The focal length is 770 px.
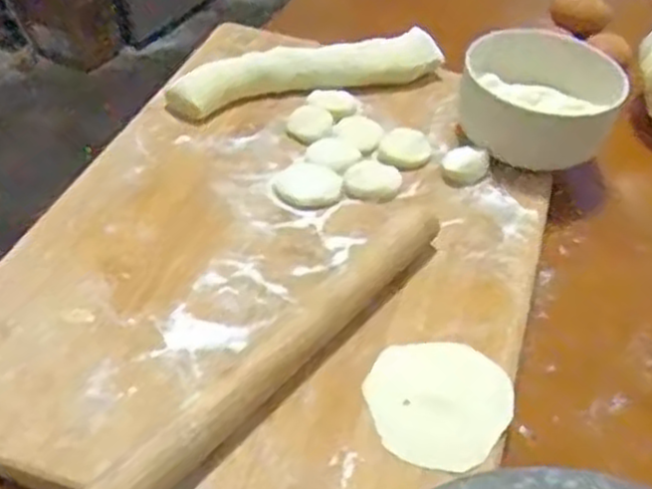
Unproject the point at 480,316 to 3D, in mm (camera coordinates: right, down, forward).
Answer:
(86, 40, 428)

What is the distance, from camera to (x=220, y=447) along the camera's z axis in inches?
14.15

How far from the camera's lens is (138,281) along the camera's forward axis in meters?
0.44

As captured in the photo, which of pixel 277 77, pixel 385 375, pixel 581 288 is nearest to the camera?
pixel 385 375

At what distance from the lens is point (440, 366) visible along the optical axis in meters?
0.40

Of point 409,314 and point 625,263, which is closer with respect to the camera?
point 409,314

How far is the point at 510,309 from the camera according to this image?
0.43 m

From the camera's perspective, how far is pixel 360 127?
0.54 m

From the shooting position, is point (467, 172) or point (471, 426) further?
point (467, 172)

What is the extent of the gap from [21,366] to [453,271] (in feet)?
0.79

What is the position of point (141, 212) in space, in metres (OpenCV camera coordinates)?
(-0.113, -0.020, 0.479)

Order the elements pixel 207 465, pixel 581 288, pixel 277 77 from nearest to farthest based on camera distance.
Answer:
pixel 207 465 < pixel 581 288 < pixel 277 77

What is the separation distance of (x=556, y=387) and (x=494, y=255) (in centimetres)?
8.8

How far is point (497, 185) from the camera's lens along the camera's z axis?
1.681ft

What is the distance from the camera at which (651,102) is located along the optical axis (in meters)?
0.56

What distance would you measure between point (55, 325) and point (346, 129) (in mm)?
236

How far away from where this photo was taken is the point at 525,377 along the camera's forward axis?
415 mm

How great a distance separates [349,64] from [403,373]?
0.883ft

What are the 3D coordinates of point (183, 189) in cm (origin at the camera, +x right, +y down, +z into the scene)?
(-9.1, -3.5, 49.6)

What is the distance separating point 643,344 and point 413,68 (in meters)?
0.26

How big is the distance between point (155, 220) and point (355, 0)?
368 millimetres

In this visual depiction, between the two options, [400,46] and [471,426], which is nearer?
[471,426]

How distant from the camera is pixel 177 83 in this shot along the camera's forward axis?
0.55 meters
